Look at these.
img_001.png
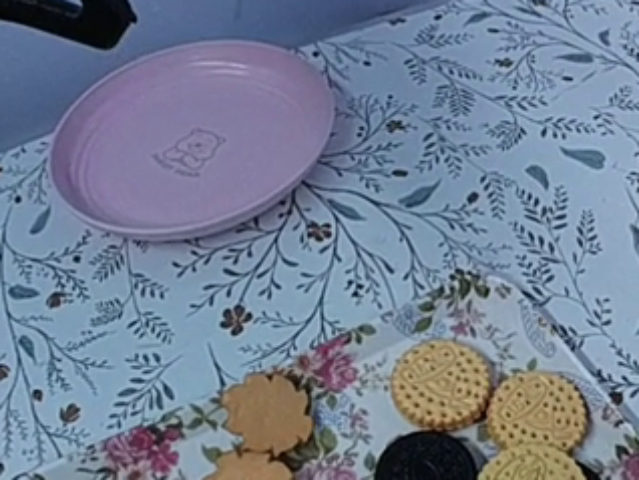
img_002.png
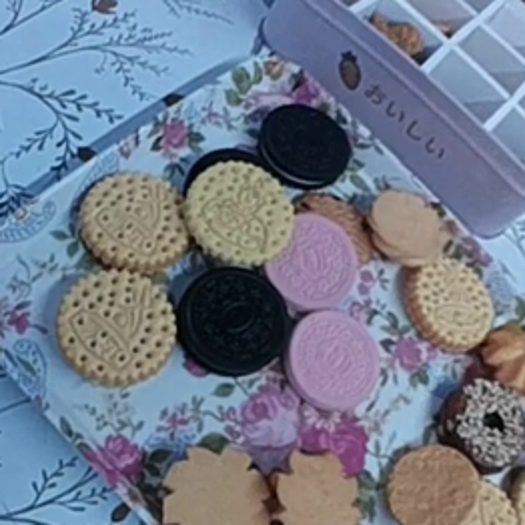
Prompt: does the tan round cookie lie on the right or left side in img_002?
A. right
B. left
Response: B

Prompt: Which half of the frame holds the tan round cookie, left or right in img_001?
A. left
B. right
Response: B

